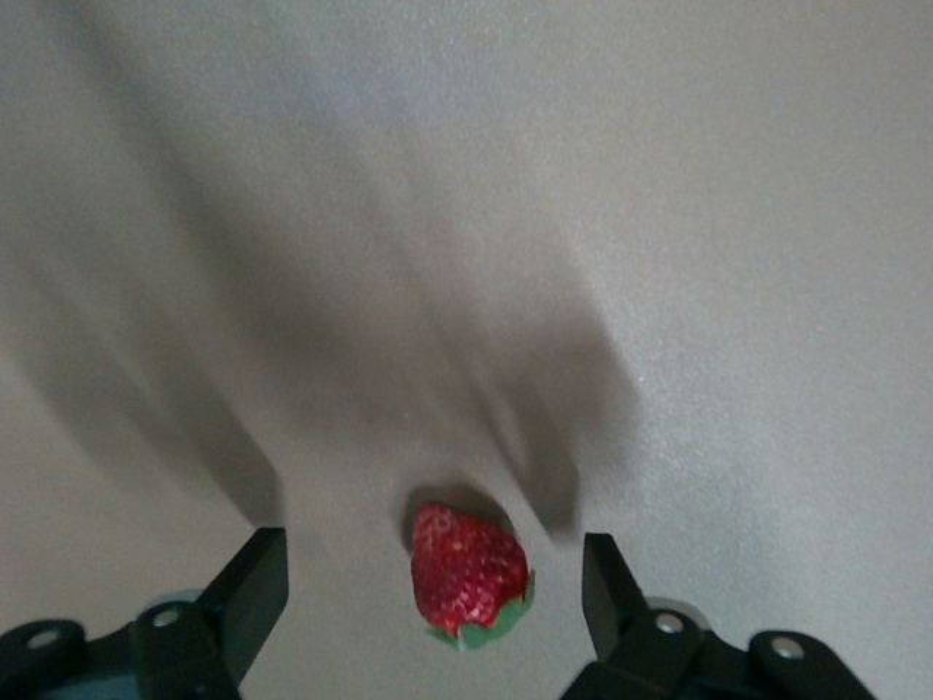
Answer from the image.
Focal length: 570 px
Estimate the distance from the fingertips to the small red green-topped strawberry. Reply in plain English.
Straight-line range from the fingertips to the small red green-topped strawberry: 26 millimeters.
